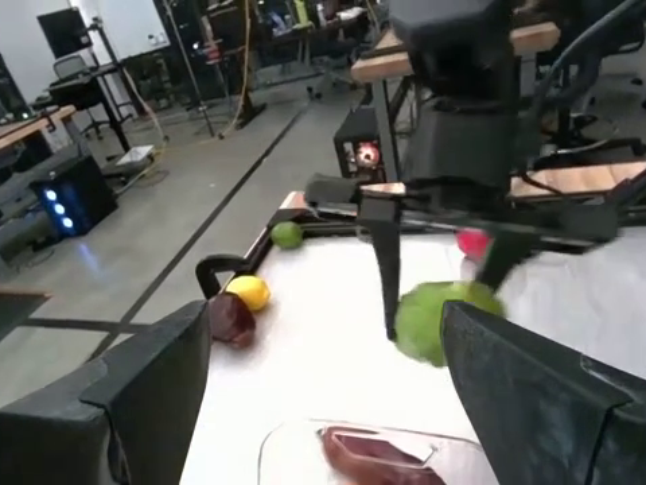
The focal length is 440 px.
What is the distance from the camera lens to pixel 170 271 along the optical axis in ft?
8.35

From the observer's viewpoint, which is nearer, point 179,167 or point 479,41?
point 479,41

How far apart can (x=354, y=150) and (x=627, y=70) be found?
7.715 ft

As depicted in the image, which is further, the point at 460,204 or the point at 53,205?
the point at 53,205

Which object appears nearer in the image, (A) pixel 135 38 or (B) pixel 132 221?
(B) pixel 132 221

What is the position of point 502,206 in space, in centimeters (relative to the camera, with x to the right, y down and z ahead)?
(10.4, -2.1, 26.3)

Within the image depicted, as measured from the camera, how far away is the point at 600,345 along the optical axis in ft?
1.53

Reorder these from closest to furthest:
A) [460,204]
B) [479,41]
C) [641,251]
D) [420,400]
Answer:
[479,41]
[460,204]
[420,400]
[641,251]

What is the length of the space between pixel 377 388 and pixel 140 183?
405.3cm

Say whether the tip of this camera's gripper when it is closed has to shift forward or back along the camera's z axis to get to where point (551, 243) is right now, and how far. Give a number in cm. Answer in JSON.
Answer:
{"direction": "forward", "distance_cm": 15.1}

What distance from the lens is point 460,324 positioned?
9.8 cm

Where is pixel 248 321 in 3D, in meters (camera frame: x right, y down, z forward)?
(-0.100, 0.104, 0.570)

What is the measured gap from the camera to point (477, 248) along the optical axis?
23.92 inches

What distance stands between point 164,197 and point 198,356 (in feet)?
12.35

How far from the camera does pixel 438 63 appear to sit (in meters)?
0.23

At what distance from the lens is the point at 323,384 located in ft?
1.64

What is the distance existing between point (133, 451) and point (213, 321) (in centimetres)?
51.6

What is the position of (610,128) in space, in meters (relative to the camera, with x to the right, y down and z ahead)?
(1.636, -0.651, 2.627)

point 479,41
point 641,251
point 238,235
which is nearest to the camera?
point 479,41

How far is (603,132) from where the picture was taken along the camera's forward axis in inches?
102.38

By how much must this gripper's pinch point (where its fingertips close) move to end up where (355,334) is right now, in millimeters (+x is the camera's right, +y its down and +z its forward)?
(40, 96, 444)

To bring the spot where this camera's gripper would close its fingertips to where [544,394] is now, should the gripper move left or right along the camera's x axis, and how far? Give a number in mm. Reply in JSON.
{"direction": "right", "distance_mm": 35}

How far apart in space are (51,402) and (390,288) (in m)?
0.23

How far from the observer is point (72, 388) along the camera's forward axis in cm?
6.0

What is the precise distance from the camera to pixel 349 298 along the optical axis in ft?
2.02

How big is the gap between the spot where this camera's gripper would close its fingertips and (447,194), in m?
0.17

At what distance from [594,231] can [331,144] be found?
350.6 cm
